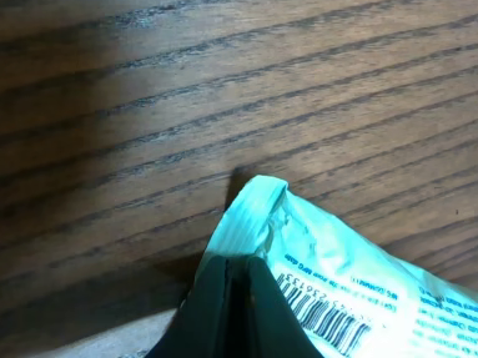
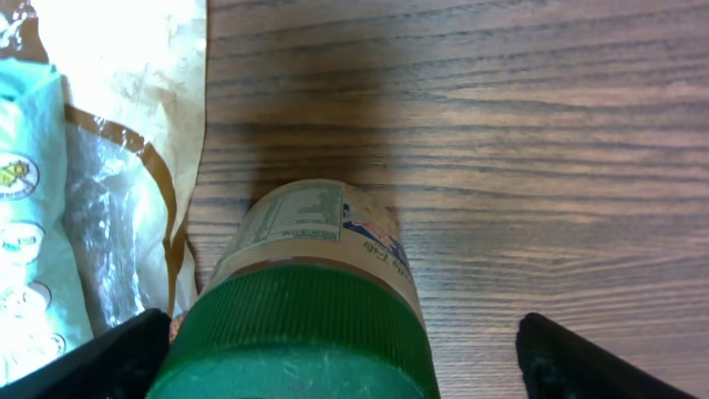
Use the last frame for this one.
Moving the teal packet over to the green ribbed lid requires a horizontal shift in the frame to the right.
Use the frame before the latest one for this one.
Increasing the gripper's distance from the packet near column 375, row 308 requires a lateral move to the left.
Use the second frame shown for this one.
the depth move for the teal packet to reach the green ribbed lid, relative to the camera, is closer
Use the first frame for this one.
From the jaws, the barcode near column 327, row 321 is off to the right as seen in the photo.
